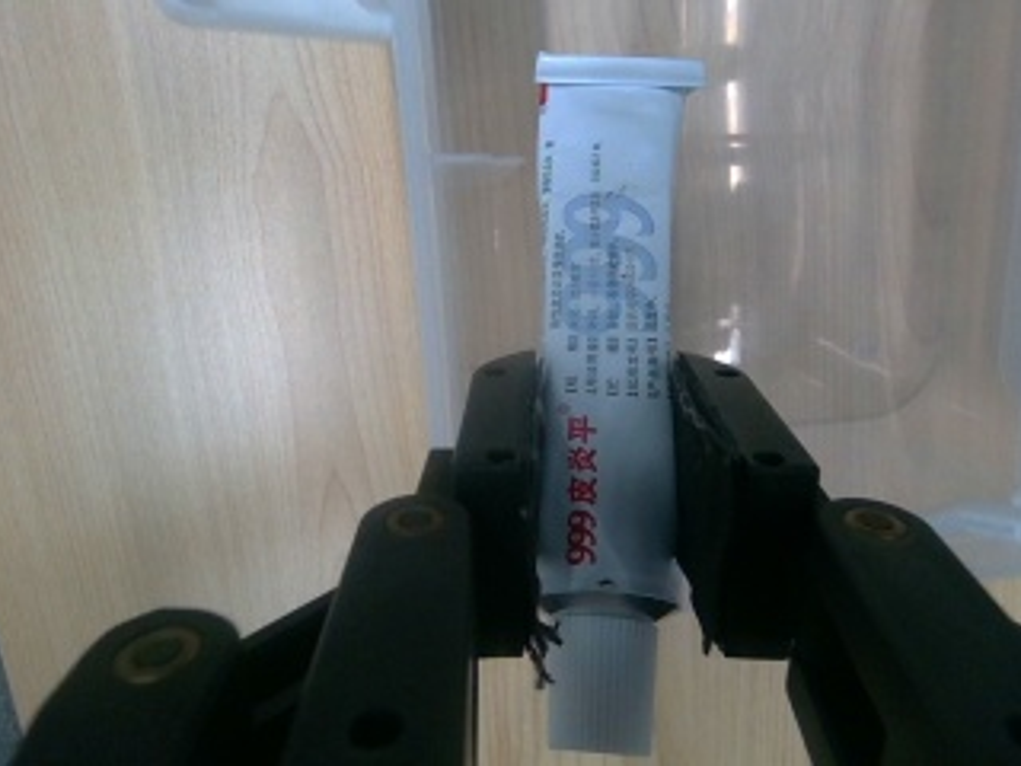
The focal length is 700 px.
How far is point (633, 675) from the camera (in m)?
0.09
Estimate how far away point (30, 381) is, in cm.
22.9
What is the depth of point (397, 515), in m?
0.07
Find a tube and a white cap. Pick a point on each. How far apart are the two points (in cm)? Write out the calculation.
Tube: at (614, 100), depth ≈ 10.6 cm
White cap: at (604, 665), depth ≈ 9.2 cm
Gap across the image ≈ 8.1 cm
Depth gap = 10.6 - 9.2 = 1.4 cm
Straight-line distance = sqrt(gap across the image^2 + depth gap^2) = sqrt(8.1^2 + 1.4^2) = 8.2 cm
